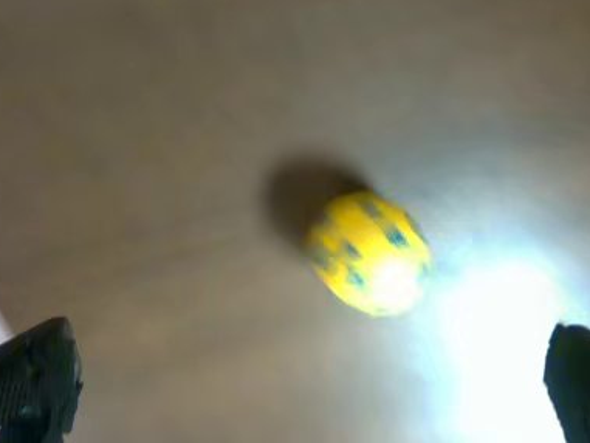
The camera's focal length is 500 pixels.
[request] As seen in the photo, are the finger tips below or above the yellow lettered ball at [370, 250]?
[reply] Below.
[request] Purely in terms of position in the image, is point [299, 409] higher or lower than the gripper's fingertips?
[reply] Lower.
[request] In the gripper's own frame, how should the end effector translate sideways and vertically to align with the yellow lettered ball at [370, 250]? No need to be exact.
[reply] 3 cm right; 8 cm down.
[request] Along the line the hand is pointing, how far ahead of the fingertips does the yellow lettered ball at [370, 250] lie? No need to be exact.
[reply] 15 cm.
